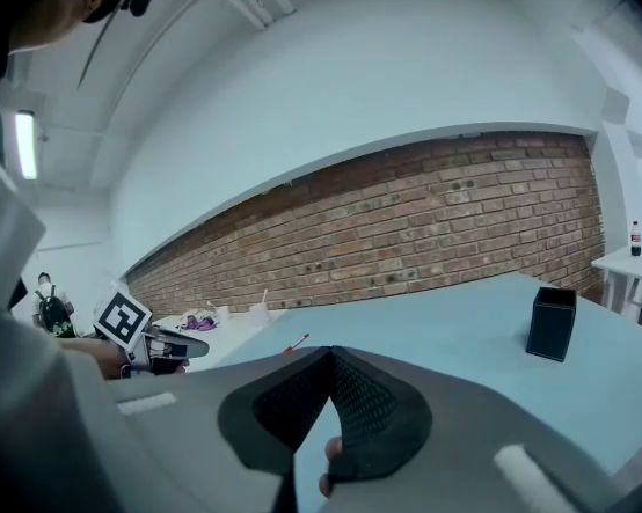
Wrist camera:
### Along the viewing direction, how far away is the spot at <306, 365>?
80 millimetres

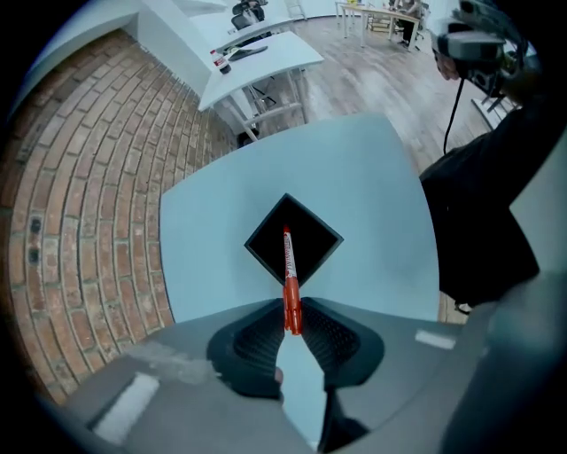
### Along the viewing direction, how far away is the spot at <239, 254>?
293 millimetres

